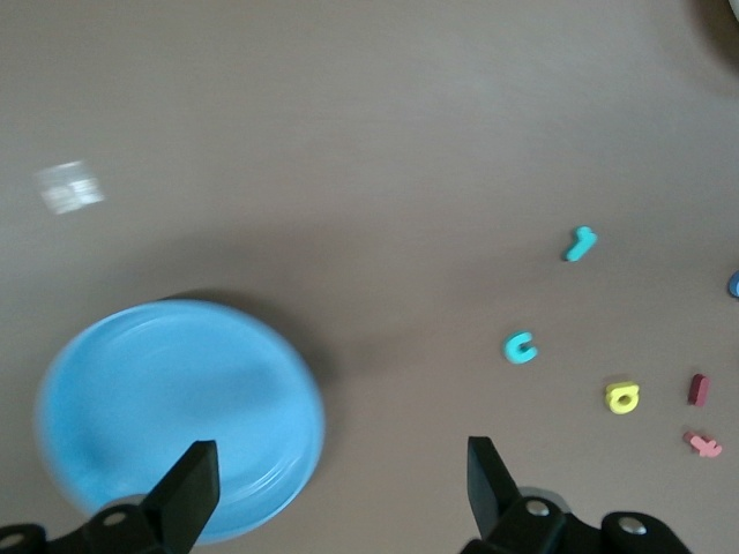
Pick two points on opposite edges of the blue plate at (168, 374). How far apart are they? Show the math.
Real size ≈ 19.9 cm
Edge pixels: (45, 380), (319, 451)
Size in pixels = √((319 - 45)² + (451 - 380)²) = 283 px
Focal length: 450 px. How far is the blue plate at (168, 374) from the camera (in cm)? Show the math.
Distance = focal length · real size / size in pixels = 450 · 19.9 / 283 = 31.6 cm
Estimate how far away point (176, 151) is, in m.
0.30
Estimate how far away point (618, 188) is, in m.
0.34
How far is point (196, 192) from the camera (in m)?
0.31
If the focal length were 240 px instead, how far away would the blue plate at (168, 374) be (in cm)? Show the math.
Distance = focal length · real size / size in pixels = 240 · 19.9 / 283 = 16.9 cm
